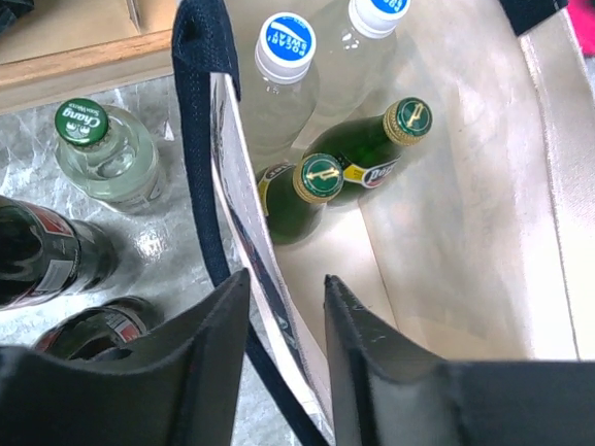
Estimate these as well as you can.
lens-to-point at 518,138 distance: 24.0 cm
Distance (the point at 569,356, the point at 75,404): 26.0 cm
distance from camera to the point at 445,198: 30.9 cm
depth to the point at 471,323: 29.9 cm
camera depth of the point at 59,266: 22.6 cm
the point at 75,404 camera distance: 4.4 cm
the point at 518,138 ↔ the point at 471,323 distance: 14.0 cm
